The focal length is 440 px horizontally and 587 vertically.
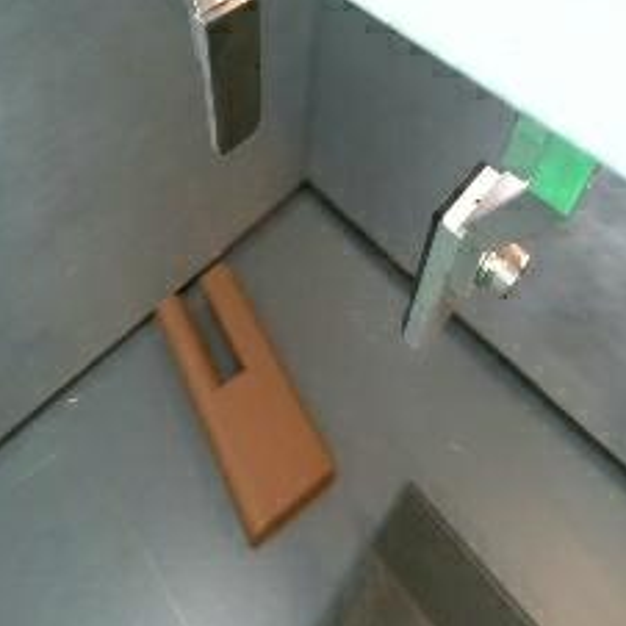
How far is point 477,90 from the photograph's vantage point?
33.9 centimetres

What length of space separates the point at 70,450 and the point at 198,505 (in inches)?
3.79

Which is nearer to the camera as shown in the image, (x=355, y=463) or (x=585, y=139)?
(x=585, y=139)

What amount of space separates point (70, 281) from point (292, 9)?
0.26 m

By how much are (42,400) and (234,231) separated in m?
0.17

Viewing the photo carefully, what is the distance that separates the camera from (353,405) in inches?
12.42

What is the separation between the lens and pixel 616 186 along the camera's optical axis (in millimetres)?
297

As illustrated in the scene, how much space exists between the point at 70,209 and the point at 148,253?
59 millimetres

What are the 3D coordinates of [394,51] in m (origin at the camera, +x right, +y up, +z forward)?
(0.070, 0.168, 0.370)

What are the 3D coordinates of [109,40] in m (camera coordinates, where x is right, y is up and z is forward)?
(-0.150, 0.151, 0.307)

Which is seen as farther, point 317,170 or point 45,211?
point 317,170

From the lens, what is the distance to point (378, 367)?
0.33m

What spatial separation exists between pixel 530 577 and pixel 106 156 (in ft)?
1.16

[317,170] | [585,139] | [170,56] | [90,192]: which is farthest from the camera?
[317,170]

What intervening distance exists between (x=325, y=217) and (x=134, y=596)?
0.27 m

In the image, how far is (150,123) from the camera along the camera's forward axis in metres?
0.33

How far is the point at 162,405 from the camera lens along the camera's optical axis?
0.31m

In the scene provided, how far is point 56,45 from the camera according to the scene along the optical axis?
289 millimetres

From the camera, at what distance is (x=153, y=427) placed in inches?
11.85

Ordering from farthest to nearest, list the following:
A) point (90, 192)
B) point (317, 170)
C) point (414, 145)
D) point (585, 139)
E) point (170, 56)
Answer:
point (317, 170) > point (414, 145) > point (170, 56) > point (90, 192) > point (585, 139)

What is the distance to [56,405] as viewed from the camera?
304 millimetres

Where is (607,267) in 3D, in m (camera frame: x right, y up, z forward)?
(0.198, 0.023, 0.298)

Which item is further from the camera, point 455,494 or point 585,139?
point 455,494
